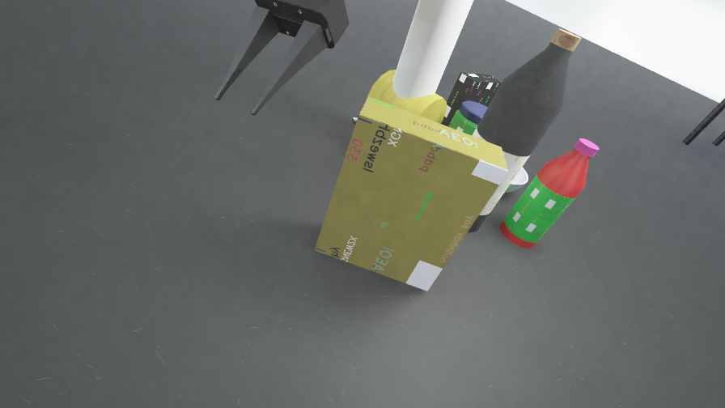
the box at (407, 193) distance from lens ... 397 millimetres
the bottle at (548, 196) depth (from camera) ... 564 millimetres
distance camera to the spot at pixel (402, 217) ... 416 millimetres
